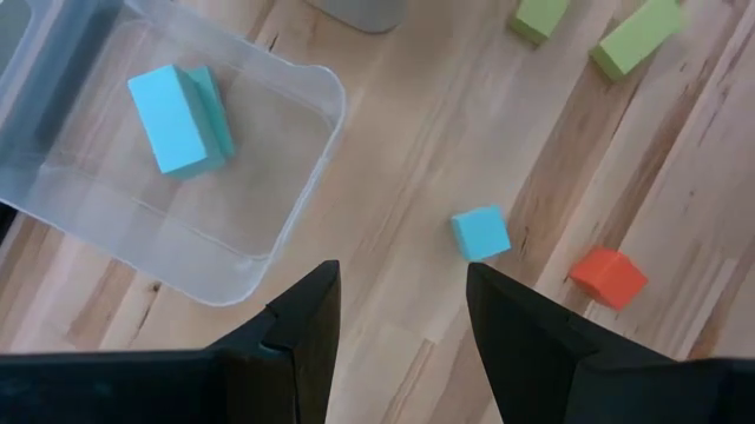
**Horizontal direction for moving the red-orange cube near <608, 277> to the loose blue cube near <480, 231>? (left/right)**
left

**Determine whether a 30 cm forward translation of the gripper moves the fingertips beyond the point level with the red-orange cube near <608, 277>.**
Yes

